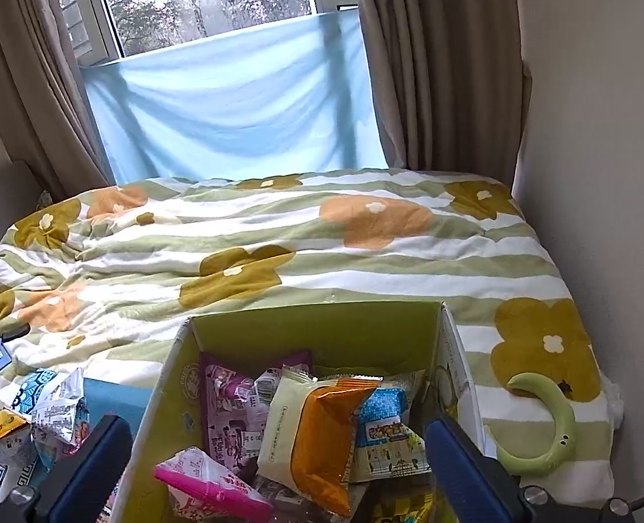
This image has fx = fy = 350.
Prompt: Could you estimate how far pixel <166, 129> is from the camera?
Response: 132.8 cm.

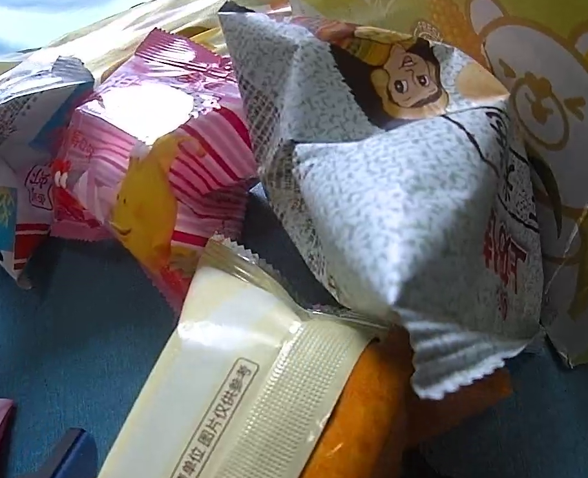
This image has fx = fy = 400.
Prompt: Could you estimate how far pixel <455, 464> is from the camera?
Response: 10.2 cm.

